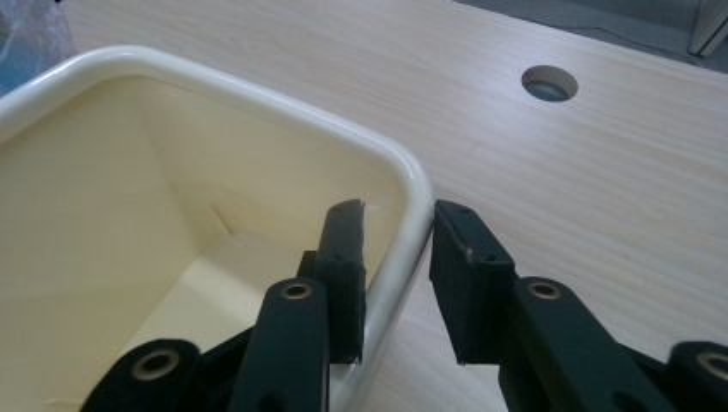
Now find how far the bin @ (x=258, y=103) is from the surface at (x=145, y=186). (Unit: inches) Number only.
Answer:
3.9
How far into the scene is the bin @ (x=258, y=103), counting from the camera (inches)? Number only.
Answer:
5.6
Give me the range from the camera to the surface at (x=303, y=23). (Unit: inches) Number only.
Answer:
15.9
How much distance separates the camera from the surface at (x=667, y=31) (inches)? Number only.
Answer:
55.0
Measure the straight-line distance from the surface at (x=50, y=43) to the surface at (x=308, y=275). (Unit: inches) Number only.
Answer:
7.0
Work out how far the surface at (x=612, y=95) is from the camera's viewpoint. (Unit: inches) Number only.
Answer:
13.0
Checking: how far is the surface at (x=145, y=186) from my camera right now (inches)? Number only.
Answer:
7.8
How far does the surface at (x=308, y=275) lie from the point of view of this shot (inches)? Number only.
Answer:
3.2
